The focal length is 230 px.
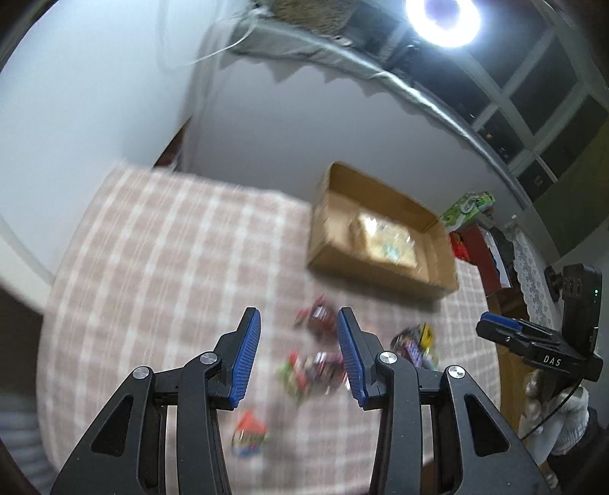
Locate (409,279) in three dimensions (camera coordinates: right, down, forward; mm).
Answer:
(147, 35, 289)

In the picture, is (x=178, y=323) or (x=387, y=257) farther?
(x=387, y=257)

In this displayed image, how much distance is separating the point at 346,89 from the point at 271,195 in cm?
45.6

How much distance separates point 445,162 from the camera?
714 mm

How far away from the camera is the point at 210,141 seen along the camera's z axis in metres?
0.686

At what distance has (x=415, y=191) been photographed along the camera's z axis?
33.66 inches

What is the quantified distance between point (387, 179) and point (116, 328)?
2.949 feet

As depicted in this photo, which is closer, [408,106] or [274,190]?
[408,106]

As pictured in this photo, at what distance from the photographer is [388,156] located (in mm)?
728

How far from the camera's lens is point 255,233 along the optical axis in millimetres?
304

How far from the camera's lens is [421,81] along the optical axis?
101.4cm

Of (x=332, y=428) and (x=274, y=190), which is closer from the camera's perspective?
(x=332, y=428)

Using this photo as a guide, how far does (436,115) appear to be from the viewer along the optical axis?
55.9 centimetres

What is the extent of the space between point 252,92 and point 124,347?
671 millimetres

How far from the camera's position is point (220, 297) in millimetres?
245

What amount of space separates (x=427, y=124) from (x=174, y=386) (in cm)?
84.3

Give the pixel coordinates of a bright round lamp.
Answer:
[443, 19]

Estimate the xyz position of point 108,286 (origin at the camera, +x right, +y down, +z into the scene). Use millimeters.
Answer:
(-213, 37, 195)
